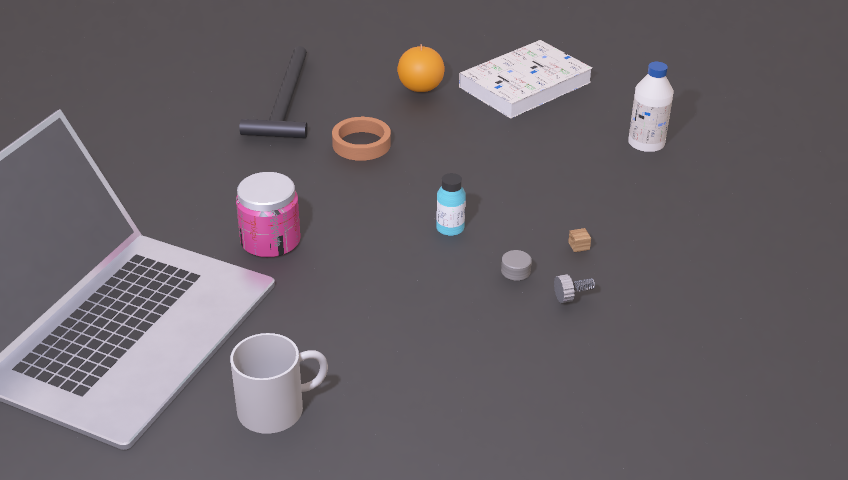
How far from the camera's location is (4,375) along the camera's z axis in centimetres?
147.1

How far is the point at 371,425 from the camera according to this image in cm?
142.6

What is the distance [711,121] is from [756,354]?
23.05 inches

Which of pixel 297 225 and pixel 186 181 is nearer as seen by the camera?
pixel 297 225

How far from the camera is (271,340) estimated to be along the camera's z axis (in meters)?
1.426

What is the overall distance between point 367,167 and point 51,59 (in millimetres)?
691

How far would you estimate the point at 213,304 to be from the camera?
1.584 m

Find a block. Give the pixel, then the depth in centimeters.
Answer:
(579, 240), 169.0 centimeters

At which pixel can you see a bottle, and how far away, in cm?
(651,110), 187.1 cm

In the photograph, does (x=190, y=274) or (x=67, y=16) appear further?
(x=67, y=16)

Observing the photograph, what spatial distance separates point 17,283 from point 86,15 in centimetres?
91.6

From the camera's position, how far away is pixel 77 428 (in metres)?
1.405

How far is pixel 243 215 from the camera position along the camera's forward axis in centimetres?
164.7

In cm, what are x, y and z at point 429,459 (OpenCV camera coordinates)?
(0.7, 26.2, 138.4)

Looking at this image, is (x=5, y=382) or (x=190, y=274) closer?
(x=5, y=382)

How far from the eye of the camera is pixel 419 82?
79.56 inches

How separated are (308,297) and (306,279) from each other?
0.130 ft

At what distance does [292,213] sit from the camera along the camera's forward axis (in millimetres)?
1657

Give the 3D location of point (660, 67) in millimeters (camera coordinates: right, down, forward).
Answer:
(378, -276, 1852)
